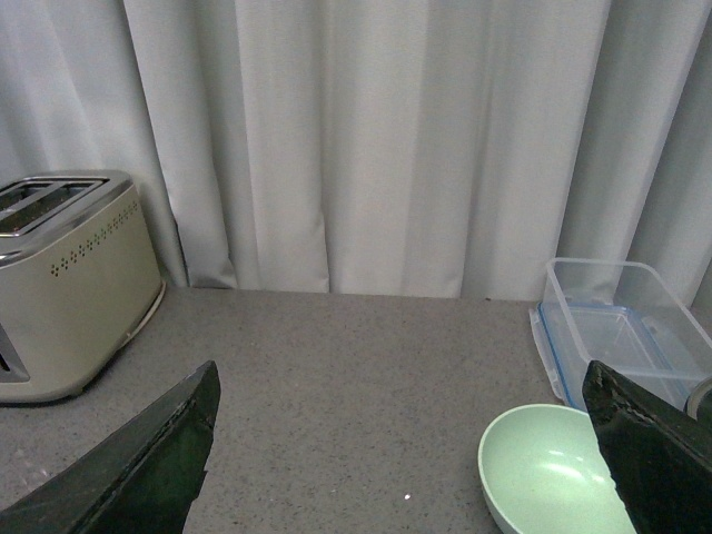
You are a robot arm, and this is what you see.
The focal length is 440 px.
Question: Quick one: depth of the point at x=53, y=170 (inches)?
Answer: Its depth is about 23.5 in.

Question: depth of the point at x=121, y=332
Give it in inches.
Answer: Estimated at 21.4 in.

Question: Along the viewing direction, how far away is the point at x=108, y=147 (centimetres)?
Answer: It's about 56.3 cm away.

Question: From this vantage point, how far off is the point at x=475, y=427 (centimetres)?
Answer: Roughly 44.1 cm.

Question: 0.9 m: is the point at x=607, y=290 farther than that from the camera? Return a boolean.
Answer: False

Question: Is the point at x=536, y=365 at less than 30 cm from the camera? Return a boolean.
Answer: False

